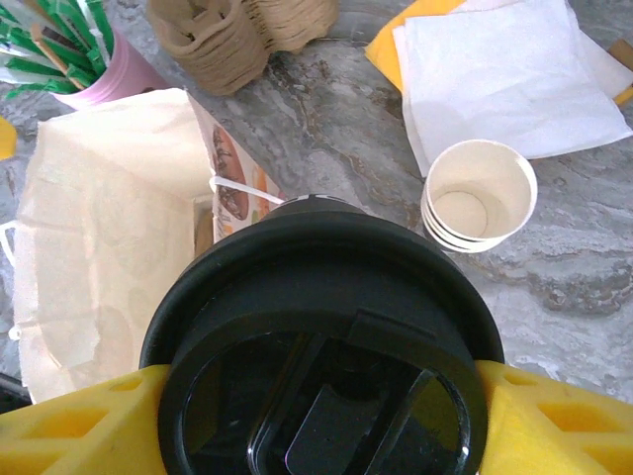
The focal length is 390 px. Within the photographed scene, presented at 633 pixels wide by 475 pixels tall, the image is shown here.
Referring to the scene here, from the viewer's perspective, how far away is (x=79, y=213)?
30.1 cm

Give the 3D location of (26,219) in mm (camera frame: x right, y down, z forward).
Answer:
(-197, -13, 258)

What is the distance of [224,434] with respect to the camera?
82mm

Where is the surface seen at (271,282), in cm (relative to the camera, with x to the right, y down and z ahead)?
(-0.9, 0.9, 7.5)

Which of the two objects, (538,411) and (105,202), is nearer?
(538,411)

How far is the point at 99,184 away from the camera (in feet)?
1.06

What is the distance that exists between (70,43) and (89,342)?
1.104 feet

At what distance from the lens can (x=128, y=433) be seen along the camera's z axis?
0.07 meters

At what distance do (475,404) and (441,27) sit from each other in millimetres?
477

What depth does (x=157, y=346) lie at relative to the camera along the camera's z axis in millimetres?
87

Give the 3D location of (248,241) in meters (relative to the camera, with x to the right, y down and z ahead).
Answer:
(-0.014, 0.001, 0.079)

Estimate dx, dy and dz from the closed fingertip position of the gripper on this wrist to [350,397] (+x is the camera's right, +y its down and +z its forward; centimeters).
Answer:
(0.6, -0.3, -1.6)

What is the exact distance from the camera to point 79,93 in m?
0.41

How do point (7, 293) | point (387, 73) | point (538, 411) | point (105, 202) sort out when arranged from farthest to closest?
point (7, 293) → point (387, 73) → point (105, 202) → point (538, 411)

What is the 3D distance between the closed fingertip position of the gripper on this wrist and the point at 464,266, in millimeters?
405

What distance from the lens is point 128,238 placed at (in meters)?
0.35

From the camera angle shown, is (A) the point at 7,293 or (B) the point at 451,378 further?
(A) the point at 7,293

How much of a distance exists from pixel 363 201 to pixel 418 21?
0.22 meters

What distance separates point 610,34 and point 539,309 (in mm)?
357

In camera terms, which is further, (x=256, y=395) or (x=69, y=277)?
(x=69, y=277)

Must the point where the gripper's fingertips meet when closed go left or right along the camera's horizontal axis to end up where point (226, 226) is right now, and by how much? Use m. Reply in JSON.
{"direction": "left", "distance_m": 0.058}

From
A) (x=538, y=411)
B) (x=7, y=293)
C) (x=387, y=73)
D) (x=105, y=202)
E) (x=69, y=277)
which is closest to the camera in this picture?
(x=538, y=411)

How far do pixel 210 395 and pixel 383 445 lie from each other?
0.04 meters

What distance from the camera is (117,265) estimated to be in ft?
1.09

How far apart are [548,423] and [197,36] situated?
20.62 inches

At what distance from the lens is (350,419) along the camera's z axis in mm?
78

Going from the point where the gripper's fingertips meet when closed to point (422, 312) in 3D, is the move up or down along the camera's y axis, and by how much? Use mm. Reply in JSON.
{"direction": "up", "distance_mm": 21}
